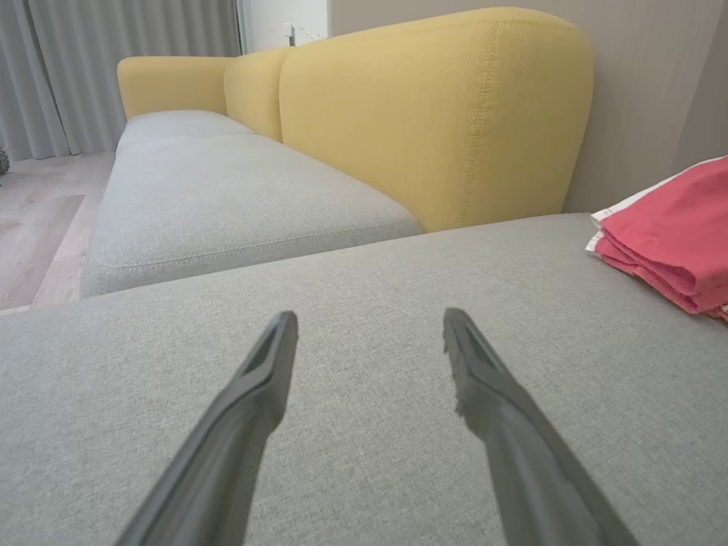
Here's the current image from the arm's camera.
depth of pixel (205, 252) (cm): 54
pixel (560, 408) z-depth (cm): 22
pixel (97, 509) range from camera (cm): 16
pixel (35, 61) camera distance (cm): 259
pixel (8, 300) depth from viewpoint (cm): 102
viewer distance to pixel (171, 340) (cm): 28
pixel (39, 124) z distance from camera (cm): 274
